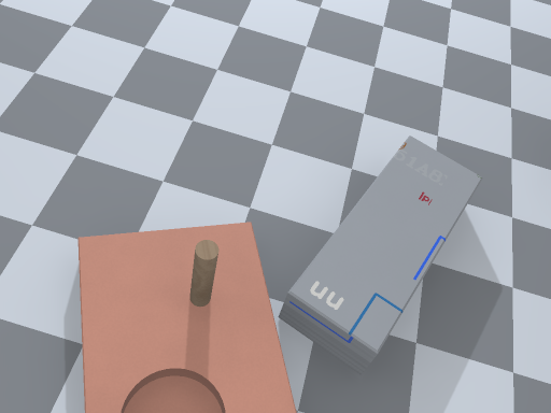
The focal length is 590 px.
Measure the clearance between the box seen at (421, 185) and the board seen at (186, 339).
About 0.5 cm.

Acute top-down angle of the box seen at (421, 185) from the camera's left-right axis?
About 56 deg.

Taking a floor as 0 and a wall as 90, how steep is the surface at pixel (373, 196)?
About 1 deg.

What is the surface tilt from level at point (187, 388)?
About 0 deg.

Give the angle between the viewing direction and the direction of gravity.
About 38 deg.

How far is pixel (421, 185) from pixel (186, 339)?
About 13.1 cm.

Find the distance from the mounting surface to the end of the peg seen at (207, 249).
About 3.6 cm.

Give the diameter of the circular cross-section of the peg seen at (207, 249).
About 0.8 cm.

